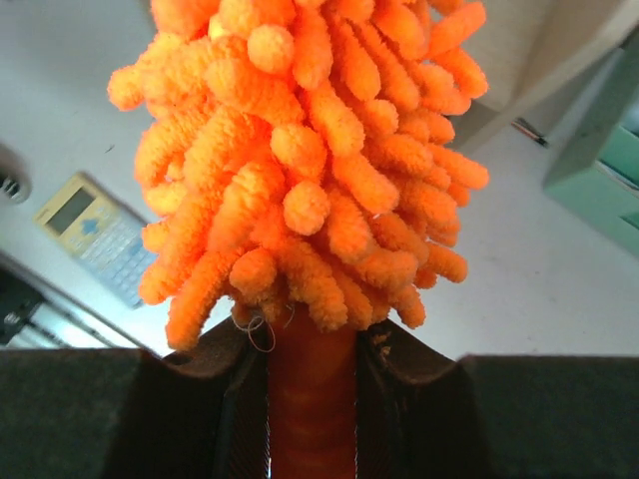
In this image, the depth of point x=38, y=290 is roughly 457mm.
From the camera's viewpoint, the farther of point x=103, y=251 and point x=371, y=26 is point x=103, y=251.
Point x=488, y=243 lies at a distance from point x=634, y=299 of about 210mm.
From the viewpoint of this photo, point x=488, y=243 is 512mm away.
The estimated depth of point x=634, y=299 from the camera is 518mm.
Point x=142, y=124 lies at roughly 496mm from the camera.
